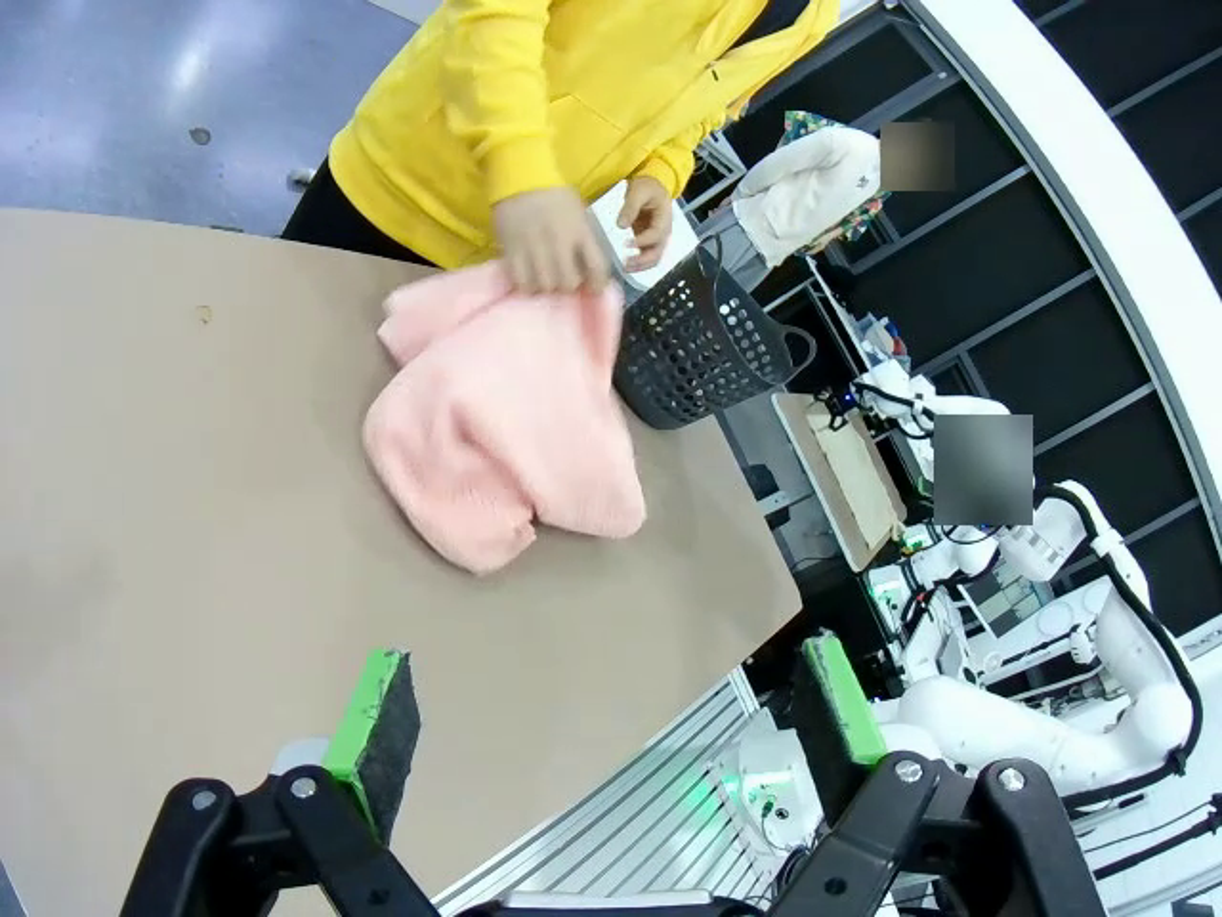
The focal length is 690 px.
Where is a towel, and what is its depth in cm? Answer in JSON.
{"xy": [512, 411], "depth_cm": 62.1}
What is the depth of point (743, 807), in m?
0.99
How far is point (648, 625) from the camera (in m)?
0.80
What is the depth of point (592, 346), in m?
0.68
